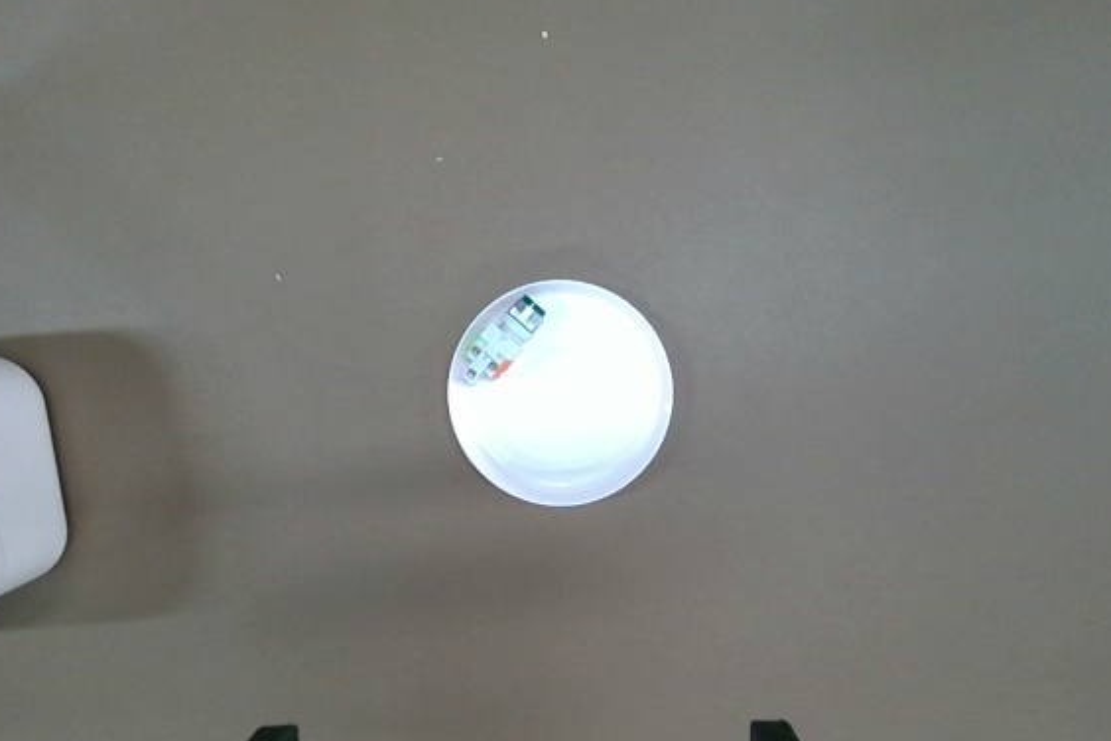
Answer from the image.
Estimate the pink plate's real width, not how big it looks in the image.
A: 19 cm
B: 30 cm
A
